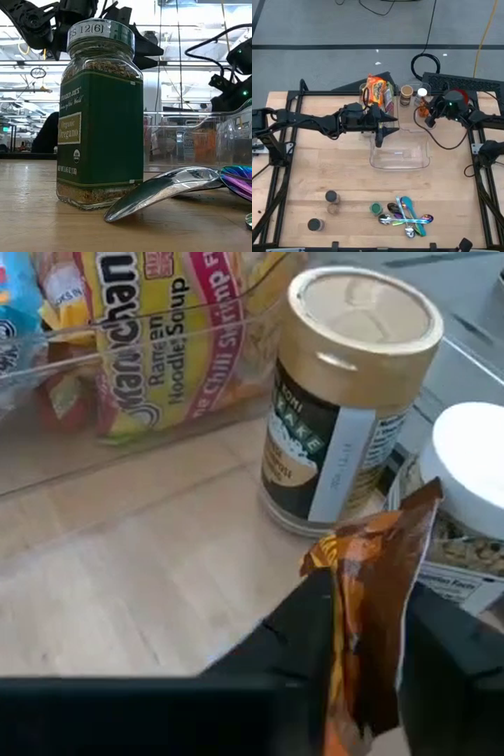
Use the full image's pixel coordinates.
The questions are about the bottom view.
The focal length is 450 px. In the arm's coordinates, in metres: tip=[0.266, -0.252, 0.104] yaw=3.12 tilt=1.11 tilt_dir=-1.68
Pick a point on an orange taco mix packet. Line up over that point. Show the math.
Orange taco mix packet: at (367, 619)
Where the gripper would land: (354, 582)
Offset right in the image ≈ -0.002 m
Offset up in the image ≈ -0.017 m
Image right, in the arm's axes = (cos(yaw), sin(yaw)) = (cos(3.12), sin(3.12)) = (-1.000, 0.022)
Image up, in the arm's axes = (-sin(yaw), cos(yaw)) = (-0.022, -1.000)
Move = offset right · image right + offset up · image up = -0.002 · (-1.000, 0.022) + (-0.017) · (-0.022, -1.000) = (0.002, 0.017) m
New position = tip + move = (0.266, -0.252) + (0.002, 0.017) = (0.268, -0.235) m
Distance to move = √(0.002² + 0.017²) = 0.017 m
Lined up to begin with (within 0.02 m)? 0.017 < 0.02, so yes
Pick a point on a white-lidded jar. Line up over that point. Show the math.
White-lidded jar: at (492, 504)
Where the gripper would land: (354, 582)
Offset right in the image ≈ 0.036 m
Offset up in the image ≈ 0.021 m
Image right, in the arm's axes = (cos(yaw), sin(yaw)) = (cos(3.12), sin(3.12)) = (-1.000, 0.022)
Image up, in the arm's axes = (-sin(yaw), cos(yaw)) = (-0.022, -1.000)
Move = offset right · image right + offset up · image up = 0.036 · (-1.000, 0.022) + 0.021 · (-0.022, -1.000) = (-0.036, -0.020) m
New position = tip + move = (0.266, -0.252) + (-0.036, -0.020) = (0.230, -0.272) m
Distance to move = √((-0.036)² + (-0.020)²) = 0.041 m
Lined up to begin with (within 0.02 m)? 0.041 ≥ 0.02, so no
